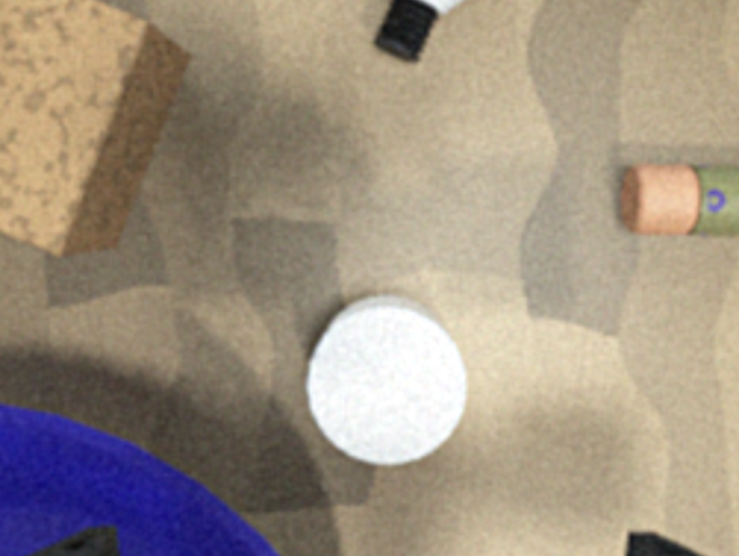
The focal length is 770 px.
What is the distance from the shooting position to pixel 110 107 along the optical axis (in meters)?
0.152

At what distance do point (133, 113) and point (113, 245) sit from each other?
0.122 ft

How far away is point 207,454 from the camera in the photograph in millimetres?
192

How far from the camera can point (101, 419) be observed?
0.192 meters

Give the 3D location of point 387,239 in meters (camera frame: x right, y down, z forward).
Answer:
(0.004, -0.010, 0.186)

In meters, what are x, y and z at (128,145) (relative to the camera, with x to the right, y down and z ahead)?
(-0.054, -0.030, 0.167)

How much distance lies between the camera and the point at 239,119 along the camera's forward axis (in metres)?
0.185

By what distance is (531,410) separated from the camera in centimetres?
18.9

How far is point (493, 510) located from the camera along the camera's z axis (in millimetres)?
191

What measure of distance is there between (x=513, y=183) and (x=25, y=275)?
4.83 inches

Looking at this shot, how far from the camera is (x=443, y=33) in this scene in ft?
0.596

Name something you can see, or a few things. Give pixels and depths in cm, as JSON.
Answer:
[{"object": "cylinder", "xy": [387, 380], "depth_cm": 16.4}]

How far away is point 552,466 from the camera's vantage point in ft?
0.622
